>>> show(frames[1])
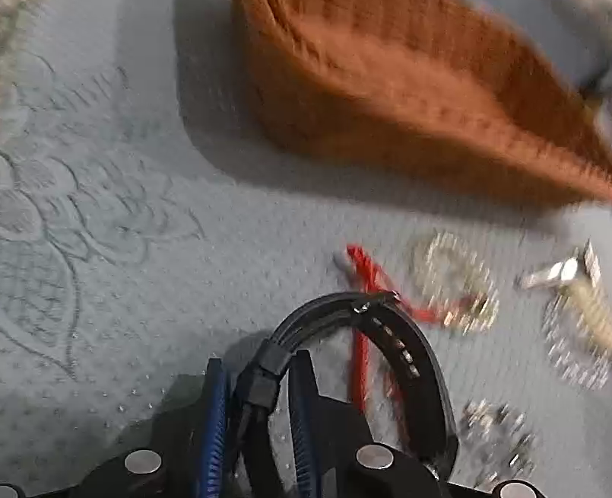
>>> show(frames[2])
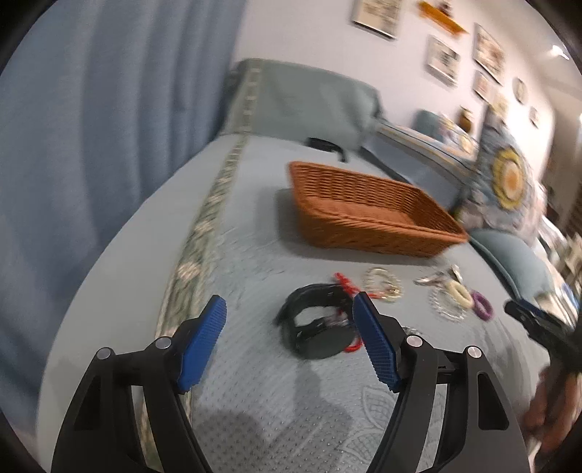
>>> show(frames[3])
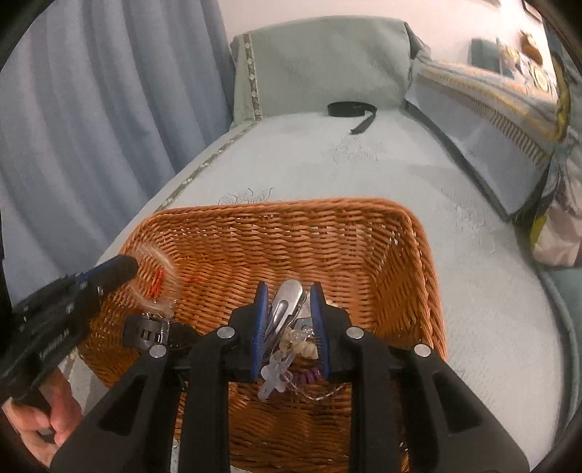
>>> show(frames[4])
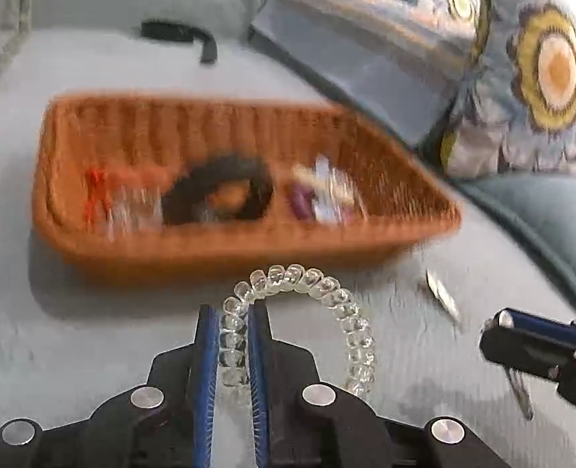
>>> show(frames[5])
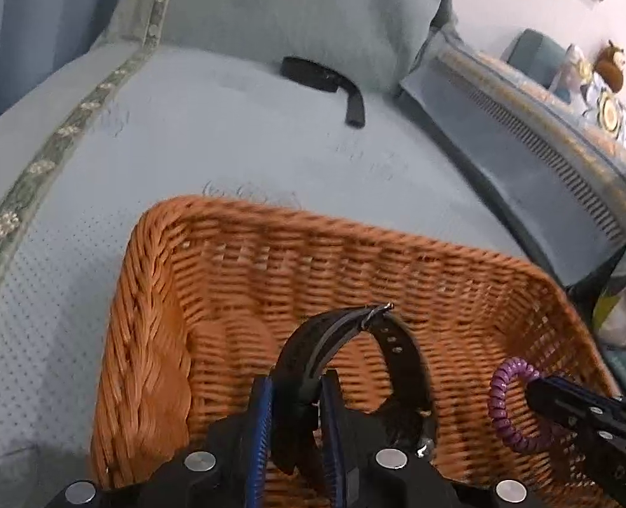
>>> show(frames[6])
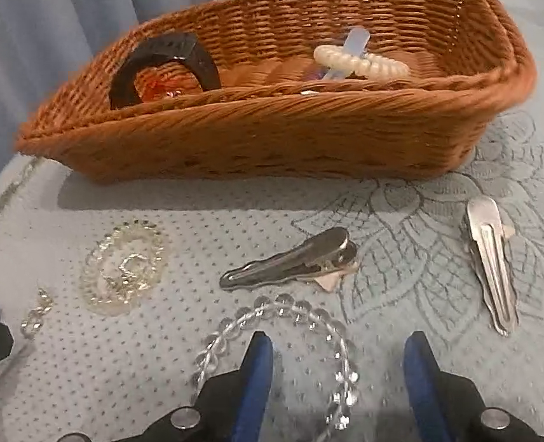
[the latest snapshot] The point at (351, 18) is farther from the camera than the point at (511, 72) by fifteen centimetres.
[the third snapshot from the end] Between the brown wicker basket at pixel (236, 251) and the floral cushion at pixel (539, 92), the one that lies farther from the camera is the floral cushion.
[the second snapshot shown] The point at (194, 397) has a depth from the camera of twelve centimetres.
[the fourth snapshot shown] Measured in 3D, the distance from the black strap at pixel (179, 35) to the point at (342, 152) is seventy-two centimetres.
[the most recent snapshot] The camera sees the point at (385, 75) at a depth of nineteen centimetres.
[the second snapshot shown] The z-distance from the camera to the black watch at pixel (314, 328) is fifteen centimetres.
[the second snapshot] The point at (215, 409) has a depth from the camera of twelve centimetres.
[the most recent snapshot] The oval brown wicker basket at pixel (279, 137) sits seventeen centimetres from the camera.
